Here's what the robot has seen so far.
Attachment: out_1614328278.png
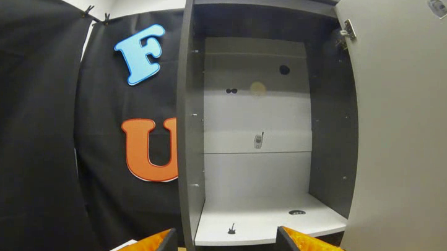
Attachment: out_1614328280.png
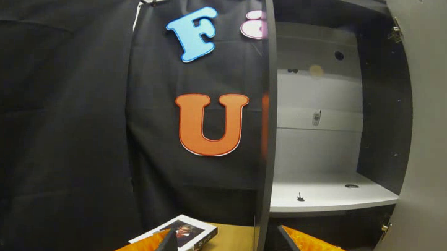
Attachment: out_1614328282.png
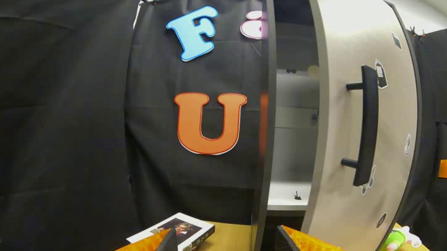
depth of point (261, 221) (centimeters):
34
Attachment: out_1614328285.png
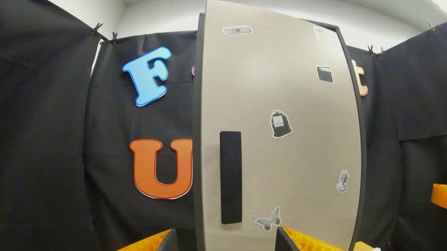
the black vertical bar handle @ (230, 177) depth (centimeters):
29
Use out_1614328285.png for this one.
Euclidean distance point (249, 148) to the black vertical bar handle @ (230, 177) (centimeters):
6
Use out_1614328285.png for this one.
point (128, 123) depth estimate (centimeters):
83
